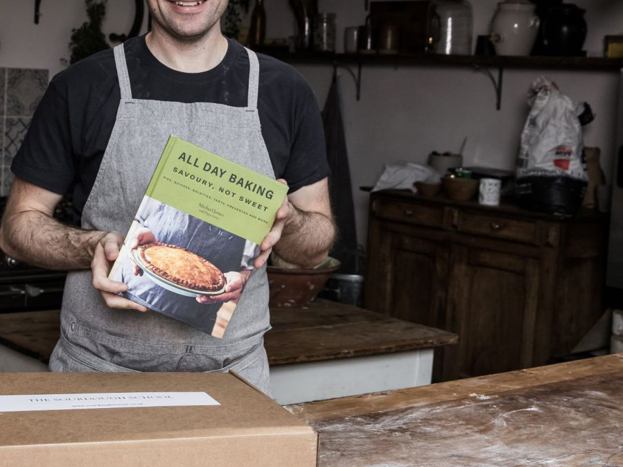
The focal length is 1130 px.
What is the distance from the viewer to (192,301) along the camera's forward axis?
5.26 feet

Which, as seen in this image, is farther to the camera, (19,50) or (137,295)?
(19,50)

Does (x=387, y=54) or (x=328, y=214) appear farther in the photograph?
(x=387, y=54)

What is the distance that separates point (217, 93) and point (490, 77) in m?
4.11

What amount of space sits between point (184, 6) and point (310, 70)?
201 inches

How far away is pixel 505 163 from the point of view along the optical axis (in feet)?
19.1

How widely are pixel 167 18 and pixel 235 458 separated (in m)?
0.81

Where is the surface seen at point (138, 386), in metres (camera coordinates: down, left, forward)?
(0.21, 0.23, 1.52)

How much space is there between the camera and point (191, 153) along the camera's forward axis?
1511mm

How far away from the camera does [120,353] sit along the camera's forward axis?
1.89 m

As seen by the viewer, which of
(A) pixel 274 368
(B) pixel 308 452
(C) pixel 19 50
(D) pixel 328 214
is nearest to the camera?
(B) pixel 308 452

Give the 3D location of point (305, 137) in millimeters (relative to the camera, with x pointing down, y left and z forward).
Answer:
(-170, 12, 2011)

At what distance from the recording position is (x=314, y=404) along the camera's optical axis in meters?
1.97

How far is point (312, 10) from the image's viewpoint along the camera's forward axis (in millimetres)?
6593

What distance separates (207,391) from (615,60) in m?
3.91

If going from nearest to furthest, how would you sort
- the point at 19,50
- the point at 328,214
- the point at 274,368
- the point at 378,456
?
the point at 378,456
the point at 328,214
the point at 274,368
the point at 19,50

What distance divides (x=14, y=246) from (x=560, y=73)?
4.16 metres

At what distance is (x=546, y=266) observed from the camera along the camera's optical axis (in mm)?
4913

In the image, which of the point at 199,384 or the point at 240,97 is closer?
the point at 199,384

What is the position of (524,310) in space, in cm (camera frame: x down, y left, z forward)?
(33, -91, 500)

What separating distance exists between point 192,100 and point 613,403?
0.94 meters

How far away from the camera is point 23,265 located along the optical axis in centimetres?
438

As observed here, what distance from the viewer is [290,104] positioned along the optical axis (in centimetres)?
199
